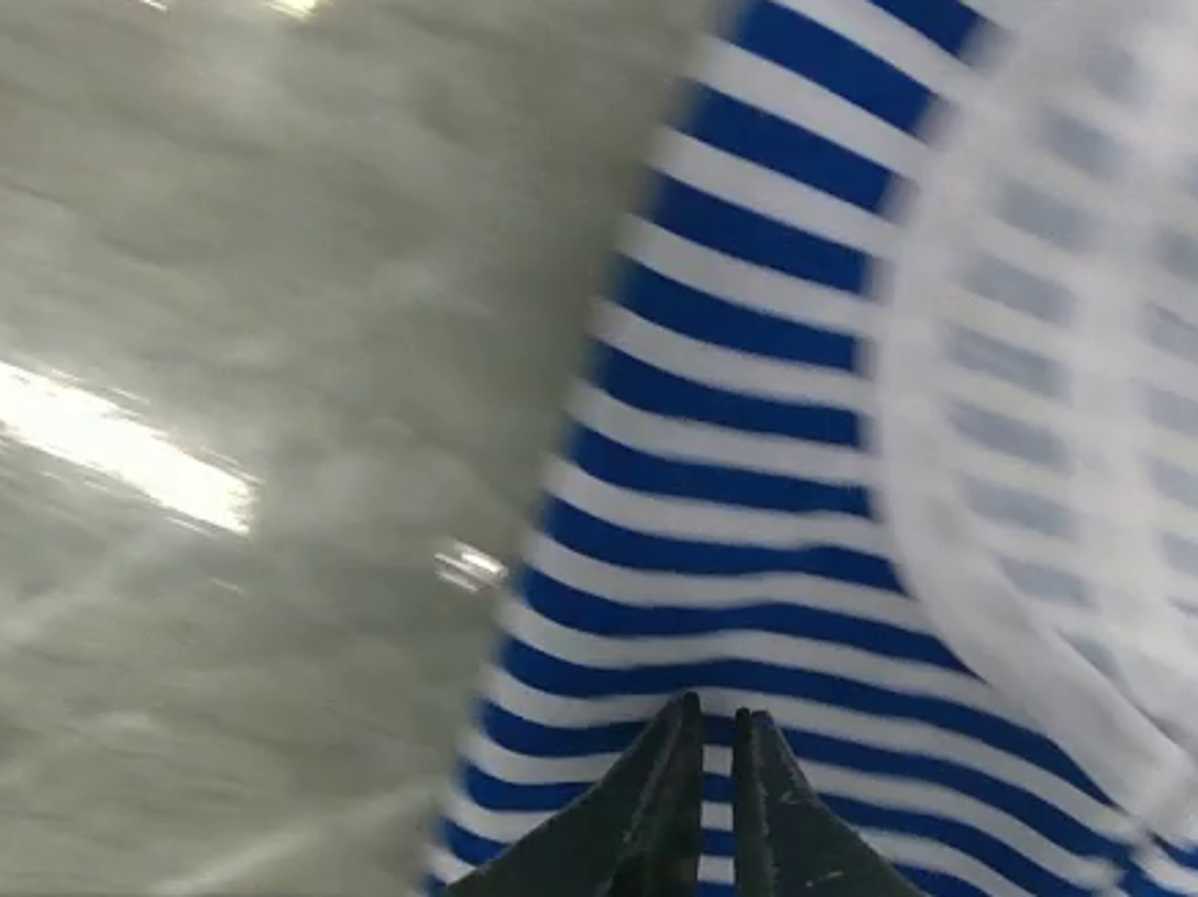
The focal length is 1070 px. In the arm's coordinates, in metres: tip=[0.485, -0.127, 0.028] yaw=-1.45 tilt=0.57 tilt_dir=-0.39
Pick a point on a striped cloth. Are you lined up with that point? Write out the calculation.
Striped cloth: pixel (1106, 406)
Going straight down, the gripper lands at: (700, 699)
Error right in the picture ~ 0.060 m
Error up in the picture ~ 0.041 m
Picture right, in the arm's axes = (cos(yaw), sin(yaw)) = (cos(-1.45), sin(-1.45)) = (0.121, -0.993)
Picture up, in the arm's axes = (-sin(yaw), cos(yaw)) = (0.993, 0.121)
Move = error right * picture right + error up * picture up = 0.060 * (0.121, -0.993) + 0.041 * (0.993, 0.121) = (0.048, -0.055) m
New position = tip + move = (0.485, -0.127) + (0.048, -0.055) = (0.533, -0.182) m
Distance to move = sqrt(0.048**2 + (-0.055)**2) = 0.073 m
Lined up (within 0.02 m)? 0.073 >= 0.02, so no
